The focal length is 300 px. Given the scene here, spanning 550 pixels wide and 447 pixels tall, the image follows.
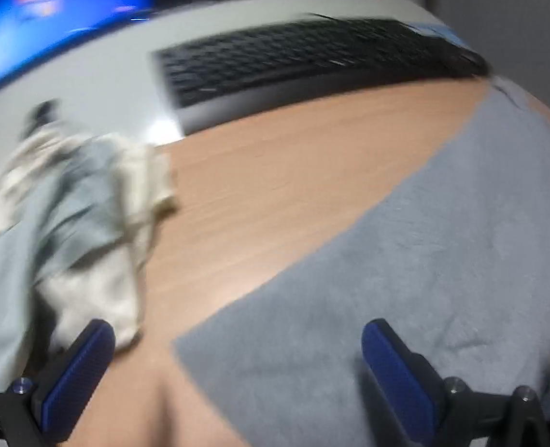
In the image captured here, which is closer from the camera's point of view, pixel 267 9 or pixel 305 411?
pixel 305 411

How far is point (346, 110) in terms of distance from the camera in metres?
0.31

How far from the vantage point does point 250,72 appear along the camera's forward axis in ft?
1.11

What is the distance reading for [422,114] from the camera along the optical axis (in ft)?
1.00

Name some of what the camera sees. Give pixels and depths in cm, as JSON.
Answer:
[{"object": "grey garment", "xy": [455, 259], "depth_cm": 17.8}]

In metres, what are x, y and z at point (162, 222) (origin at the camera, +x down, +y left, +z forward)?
(-0.001, 0.085, 0.219)

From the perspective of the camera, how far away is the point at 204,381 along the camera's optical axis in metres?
0.14

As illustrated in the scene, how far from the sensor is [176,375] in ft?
0.47

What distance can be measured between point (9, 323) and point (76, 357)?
0.10m

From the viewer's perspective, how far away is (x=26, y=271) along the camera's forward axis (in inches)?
5.26

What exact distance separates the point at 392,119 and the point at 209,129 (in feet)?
0.64

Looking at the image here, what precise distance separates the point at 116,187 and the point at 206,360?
125 millimetres

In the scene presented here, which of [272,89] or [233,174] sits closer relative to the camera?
[233,174]

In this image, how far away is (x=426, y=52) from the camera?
415 millimetres

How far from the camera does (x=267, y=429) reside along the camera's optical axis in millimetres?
125

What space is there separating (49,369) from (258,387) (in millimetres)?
104

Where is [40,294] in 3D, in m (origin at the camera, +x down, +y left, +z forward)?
(0.041, 0.137, 0.134)

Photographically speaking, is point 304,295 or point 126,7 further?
point 126,7
